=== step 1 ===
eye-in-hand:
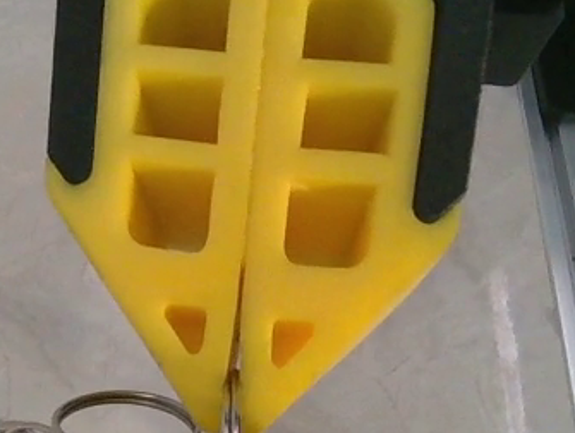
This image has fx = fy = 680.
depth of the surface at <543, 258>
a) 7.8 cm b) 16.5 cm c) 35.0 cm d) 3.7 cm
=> c)
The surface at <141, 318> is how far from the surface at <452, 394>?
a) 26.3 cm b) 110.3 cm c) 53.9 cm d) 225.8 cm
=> a)
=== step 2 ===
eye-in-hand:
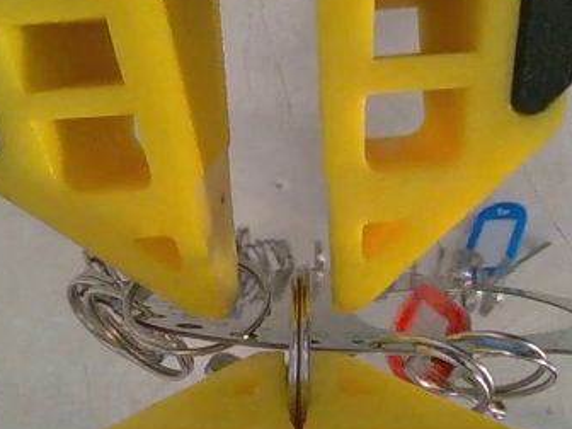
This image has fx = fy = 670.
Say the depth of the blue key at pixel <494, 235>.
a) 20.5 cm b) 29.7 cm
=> b)
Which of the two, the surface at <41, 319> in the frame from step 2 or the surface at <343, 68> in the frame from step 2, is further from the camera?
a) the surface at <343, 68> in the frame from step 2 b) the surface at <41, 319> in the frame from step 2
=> b)
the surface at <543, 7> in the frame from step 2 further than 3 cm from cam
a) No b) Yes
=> b)
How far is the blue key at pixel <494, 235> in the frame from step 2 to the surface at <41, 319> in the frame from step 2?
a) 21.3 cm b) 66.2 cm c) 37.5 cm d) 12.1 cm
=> a)
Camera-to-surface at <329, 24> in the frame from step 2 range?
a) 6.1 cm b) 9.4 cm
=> a)
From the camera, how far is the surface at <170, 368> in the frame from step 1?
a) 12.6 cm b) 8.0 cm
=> b)
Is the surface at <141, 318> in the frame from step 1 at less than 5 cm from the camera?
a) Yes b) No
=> b)
